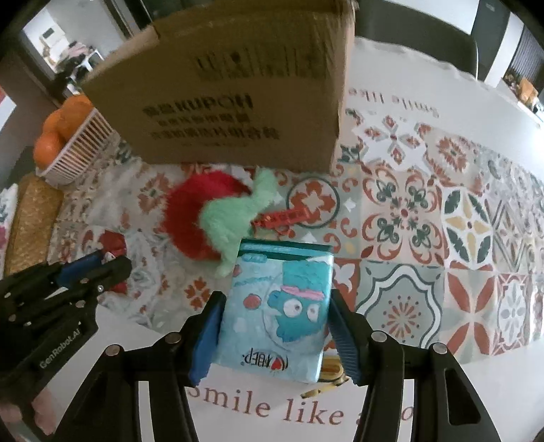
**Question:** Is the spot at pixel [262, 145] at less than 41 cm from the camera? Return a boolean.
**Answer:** true

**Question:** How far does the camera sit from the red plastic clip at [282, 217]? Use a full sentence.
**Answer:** The distance between the lens and the red plastic clip at [282, 217] is 19.4 cm.

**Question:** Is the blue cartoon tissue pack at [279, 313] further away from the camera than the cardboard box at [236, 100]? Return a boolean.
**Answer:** false

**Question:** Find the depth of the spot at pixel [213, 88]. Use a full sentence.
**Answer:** From where the picture was taken, the spot at pixel [213, 88] is about 12.8 cm away.

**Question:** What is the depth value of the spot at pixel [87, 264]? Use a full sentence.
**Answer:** The spot at pixel [87, 264] has a depth from the camera of 12.8 cm.

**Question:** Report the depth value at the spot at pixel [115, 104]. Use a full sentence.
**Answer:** The camera sees the spot at pixel [115, 104] at a depth of 14.2 cm.

